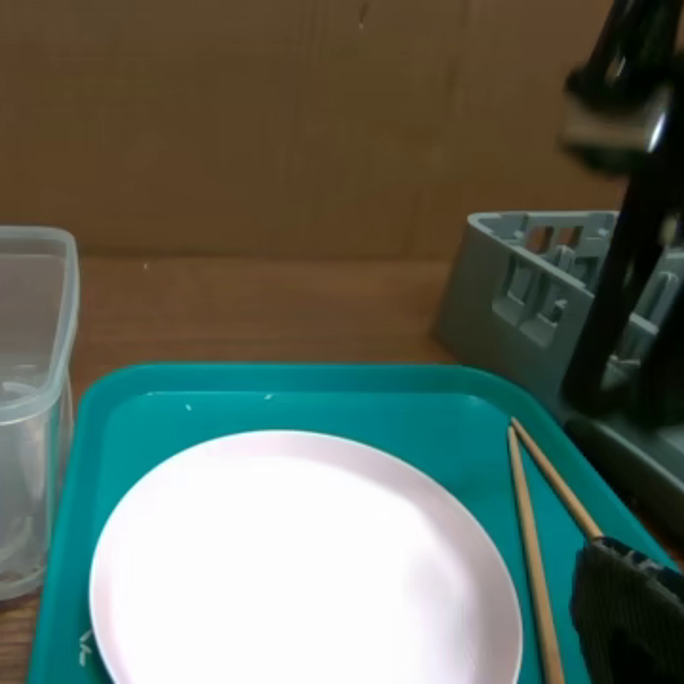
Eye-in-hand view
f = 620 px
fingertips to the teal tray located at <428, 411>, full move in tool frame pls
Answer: 0.100 m to the right, 0.155 m down and 0.288 m forward
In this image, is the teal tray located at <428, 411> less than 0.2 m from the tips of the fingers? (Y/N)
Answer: N
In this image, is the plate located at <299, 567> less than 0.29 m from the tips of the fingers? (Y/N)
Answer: Y
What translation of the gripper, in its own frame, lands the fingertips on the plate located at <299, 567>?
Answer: 0.009 m to the right, 0.151 m down and 0.145 m forward
